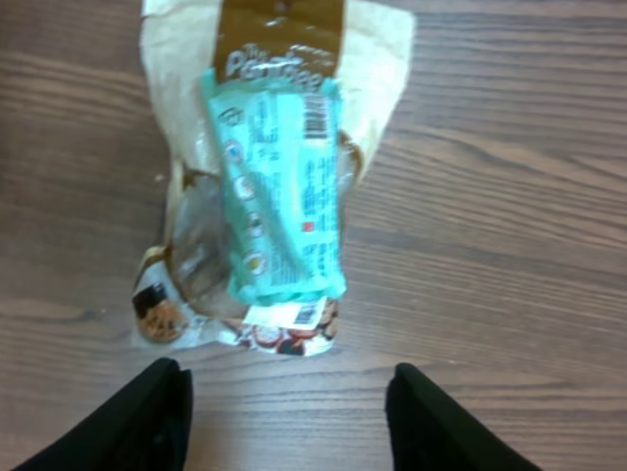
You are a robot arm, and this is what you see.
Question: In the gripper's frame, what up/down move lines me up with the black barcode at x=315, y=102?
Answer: Up: 2.9 centimetres.

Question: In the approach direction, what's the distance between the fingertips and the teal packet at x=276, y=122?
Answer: 15.5 centimetres.

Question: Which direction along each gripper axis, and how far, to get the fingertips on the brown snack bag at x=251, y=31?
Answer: Left: 1.7 centimetres / up: 6.3 centimetres / forward: 18.8 centimetres.

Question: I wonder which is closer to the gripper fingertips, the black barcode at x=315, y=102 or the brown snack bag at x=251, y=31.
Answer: The black barcode.

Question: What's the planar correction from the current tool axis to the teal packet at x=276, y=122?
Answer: Left: 0.4 centimetres / up: 2.1 centimetres.

